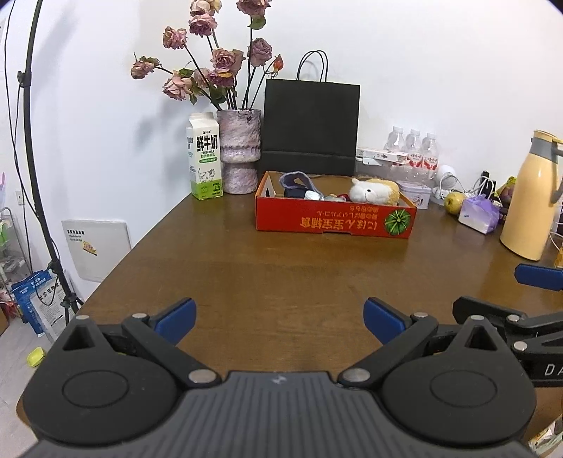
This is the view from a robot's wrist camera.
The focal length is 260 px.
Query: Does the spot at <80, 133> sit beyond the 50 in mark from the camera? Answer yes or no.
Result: No.
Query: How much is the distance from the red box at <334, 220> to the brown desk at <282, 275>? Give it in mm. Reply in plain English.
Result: Straight-line distance, the red box at <334, 220> to the brown desk at <282, 275>: 177 mm.
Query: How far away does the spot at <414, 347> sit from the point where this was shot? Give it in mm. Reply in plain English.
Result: Seen from the camera, the spot at <414, 347> lies at a depth of 69 mm.
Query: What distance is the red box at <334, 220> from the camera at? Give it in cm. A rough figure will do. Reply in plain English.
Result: Measured from the camera, the red box at <334, 220> is 50 cm away.
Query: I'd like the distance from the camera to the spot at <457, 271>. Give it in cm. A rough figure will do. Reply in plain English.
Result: In camera coordinates, the spot at <457, 271> has a depth of 40 cm.
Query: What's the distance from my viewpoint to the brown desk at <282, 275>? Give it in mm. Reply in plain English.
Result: Along the camera's viewing axis, the brown desk at <282, 275> is 392 mm out.
